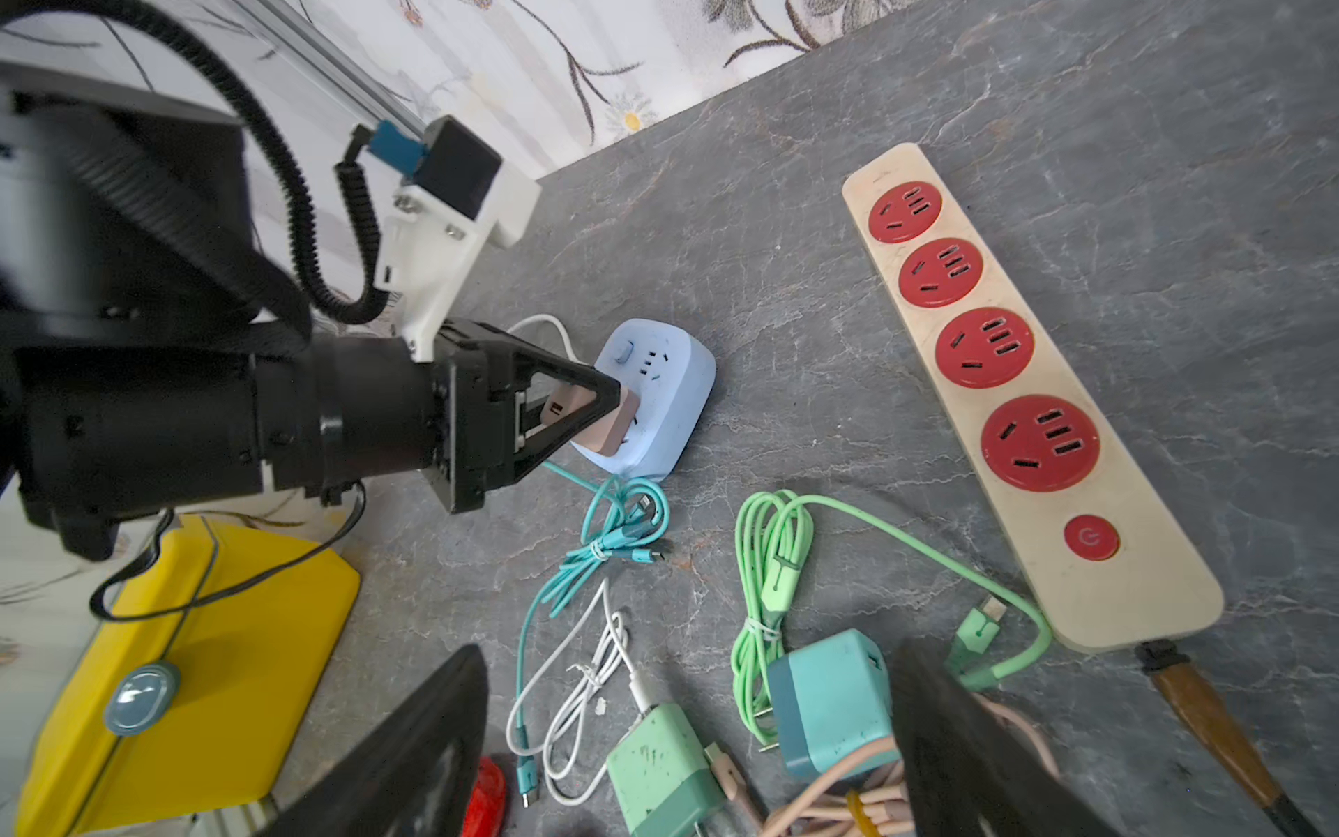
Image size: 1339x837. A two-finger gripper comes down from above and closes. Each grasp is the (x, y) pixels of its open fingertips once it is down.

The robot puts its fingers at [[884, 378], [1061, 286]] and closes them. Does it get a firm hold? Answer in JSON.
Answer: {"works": true}

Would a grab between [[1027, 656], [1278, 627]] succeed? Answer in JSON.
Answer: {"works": false, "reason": "finger_hits_object"}

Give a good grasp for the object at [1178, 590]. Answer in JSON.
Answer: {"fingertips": [[908, 391], [1061, 324]]}

